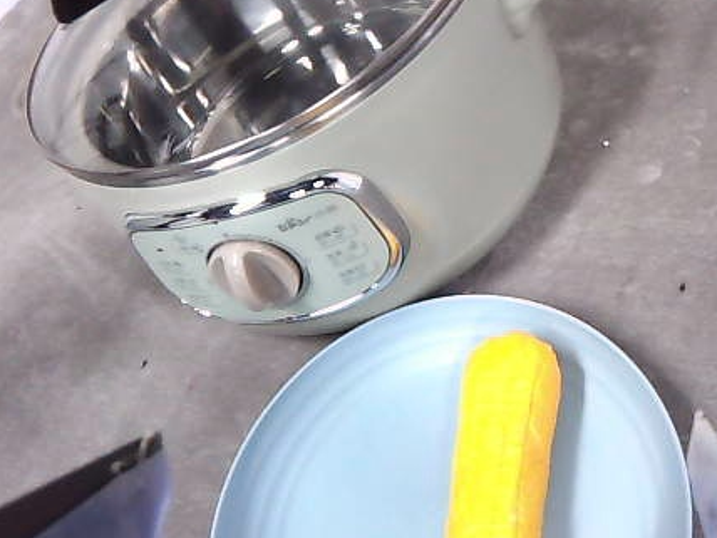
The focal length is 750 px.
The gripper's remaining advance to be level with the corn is 11.8 centimetres.
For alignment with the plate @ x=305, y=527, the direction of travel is left.
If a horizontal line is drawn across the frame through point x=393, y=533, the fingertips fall above it.
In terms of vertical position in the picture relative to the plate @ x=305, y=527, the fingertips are further up.
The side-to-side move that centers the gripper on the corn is 2.5 centimetres to the right.
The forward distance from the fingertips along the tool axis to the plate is 16.5 centimetres.
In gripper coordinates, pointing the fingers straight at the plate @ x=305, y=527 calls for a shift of 5.8 centimetres to the left and 14.1 centimetres down.
